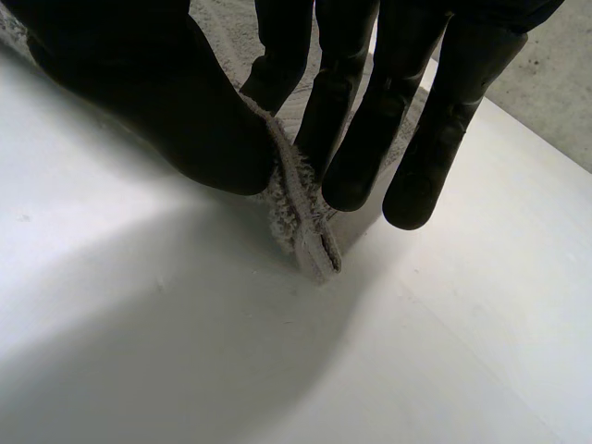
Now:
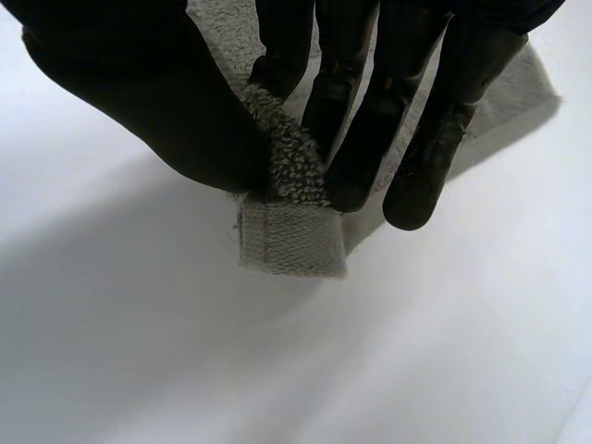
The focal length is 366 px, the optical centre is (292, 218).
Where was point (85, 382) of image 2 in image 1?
out of view
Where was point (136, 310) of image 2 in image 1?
out of view
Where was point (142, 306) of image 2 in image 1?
out of view
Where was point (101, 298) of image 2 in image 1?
out of view
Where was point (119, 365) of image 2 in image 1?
out of view
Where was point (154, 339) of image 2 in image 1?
out of view
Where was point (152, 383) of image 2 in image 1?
out of view
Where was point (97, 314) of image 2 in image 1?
out of view
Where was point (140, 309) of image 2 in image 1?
out of view
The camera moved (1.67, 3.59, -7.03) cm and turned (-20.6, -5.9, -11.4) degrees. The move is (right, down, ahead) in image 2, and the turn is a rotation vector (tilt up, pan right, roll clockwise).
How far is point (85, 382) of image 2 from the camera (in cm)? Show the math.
In image 1: out of view, so can't triangulate
Depth by eye ≈ 20.3 cm
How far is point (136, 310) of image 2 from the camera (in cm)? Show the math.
In image 1: out of view, so can't triangulate
Depth by eye ≈ 21.4 cm
